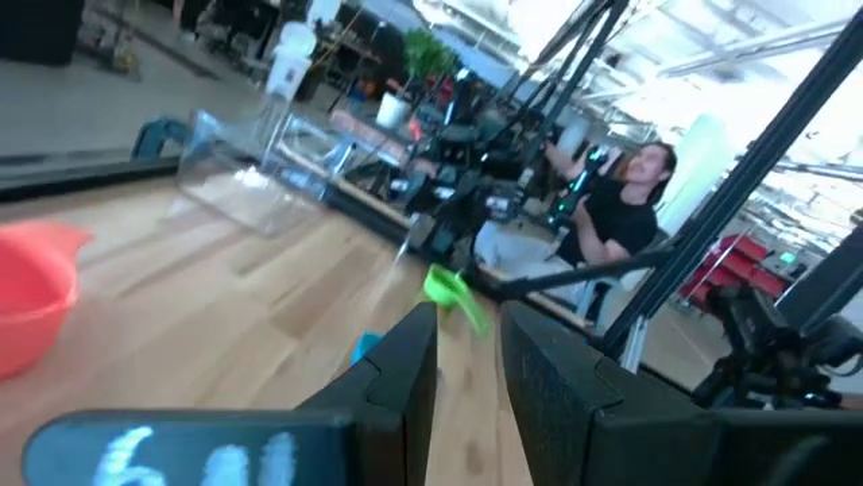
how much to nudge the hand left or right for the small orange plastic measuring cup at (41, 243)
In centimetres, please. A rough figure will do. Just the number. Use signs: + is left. 27
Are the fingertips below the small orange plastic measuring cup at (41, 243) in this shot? yes
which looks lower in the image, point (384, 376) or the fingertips point (384, 376)
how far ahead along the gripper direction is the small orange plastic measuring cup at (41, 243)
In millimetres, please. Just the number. 175
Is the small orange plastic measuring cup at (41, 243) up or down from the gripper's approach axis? down
